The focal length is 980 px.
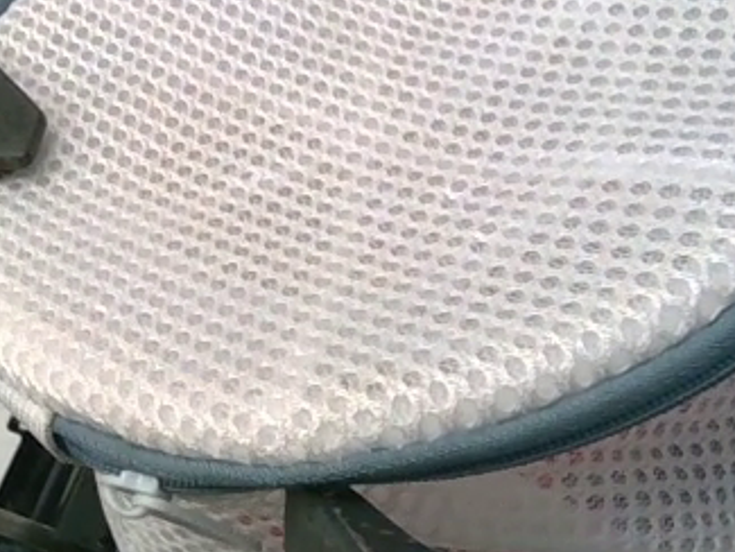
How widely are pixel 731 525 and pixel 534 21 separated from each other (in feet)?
0.281

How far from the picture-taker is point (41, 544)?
404 mm

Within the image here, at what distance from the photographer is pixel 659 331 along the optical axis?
0.129 meters

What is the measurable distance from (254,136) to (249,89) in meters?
0.012

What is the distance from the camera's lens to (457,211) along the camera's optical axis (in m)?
0.150

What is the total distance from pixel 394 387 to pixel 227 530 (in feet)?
0.113

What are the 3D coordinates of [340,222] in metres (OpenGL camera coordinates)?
(-0.005, 0.008, -0.154)

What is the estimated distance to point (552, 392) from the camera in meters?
0.127

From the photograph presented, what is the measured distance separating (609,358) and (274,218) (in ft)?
0.184

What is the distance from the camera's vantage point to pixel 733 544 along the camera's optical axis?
15.3 cm

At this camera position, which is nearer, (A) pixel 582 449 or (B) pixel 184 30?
(A) pixel 582 449

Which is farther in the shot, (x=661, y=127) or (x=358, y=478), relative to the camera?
(x=661, y=127)

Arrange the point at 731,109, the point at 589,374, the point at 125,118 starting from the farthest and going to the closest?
1. the point at 125,118
2. the point at 731,109
3. the point at 589,374

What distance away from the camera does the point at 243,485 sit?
0.420ft

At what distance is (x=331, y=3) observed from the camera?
19.0 centimetres

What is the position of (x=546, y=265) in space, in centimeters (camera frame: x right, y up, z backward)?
(2.3, 0.1, -13.9)

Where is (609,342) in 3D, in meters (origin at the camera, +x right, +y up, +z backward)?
(0.028, -0.008, -0.127)

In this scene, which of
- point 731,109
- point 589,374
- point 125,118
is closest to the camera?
point 589,374

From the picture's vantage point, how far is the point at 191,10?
19.2 cm

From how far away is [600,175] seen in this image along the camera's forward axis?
5.89 inches

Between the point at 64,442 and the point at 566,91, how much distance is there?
9.4 centimetres

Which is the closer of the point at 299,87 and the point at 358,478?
the point at 358,478

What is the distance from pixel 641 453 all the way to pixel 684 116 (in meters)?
0.049
